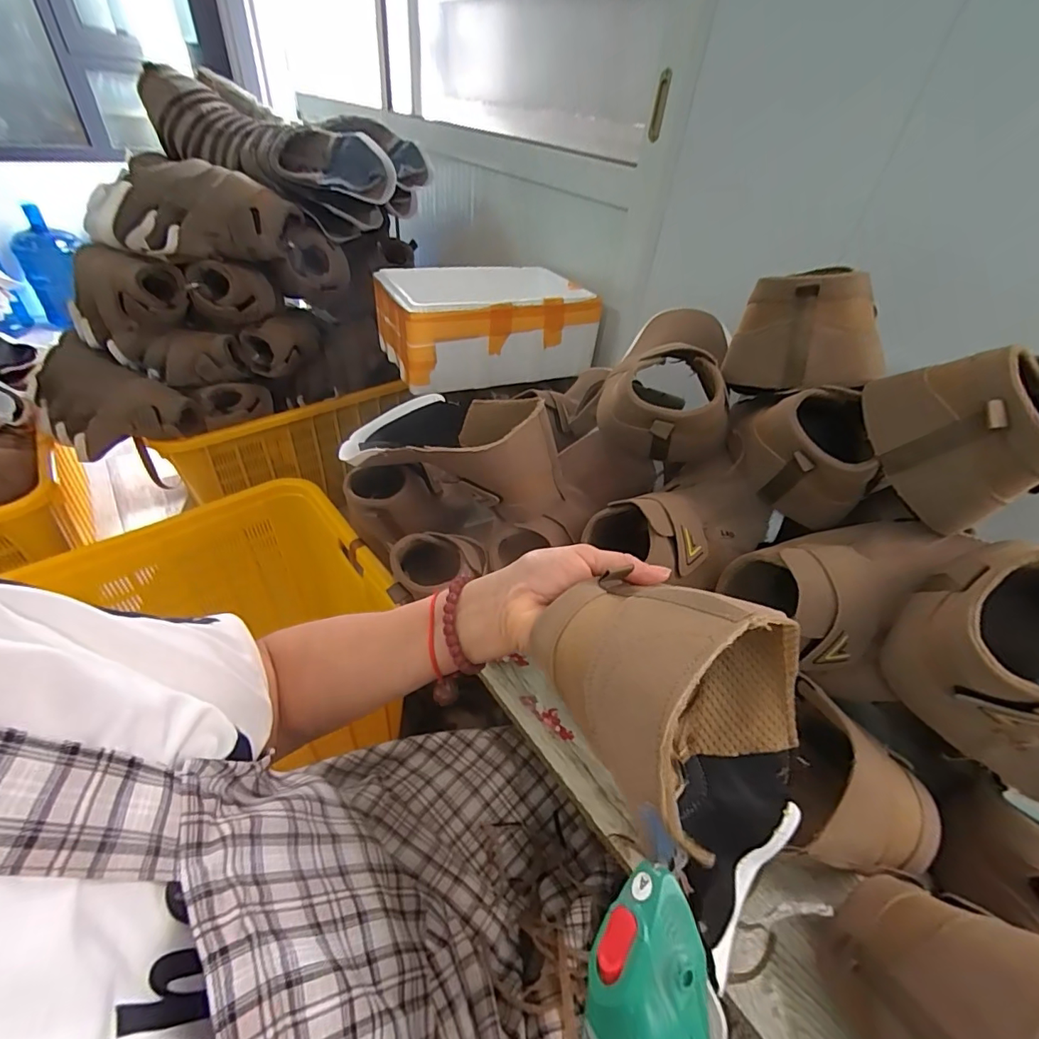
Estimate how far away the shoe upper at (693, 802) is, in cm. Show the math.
Opposite edges: (533, 629), (728, 973)
Physical size ≈ 23.8 cm
Size in the image = √((728 - 533)² + (973 - 629)²) = 395 px
Focal length ≈ 490 px
Depth = focal length × physical size / size in the image = 490 × 23.8 / 395 = 29.5 cm
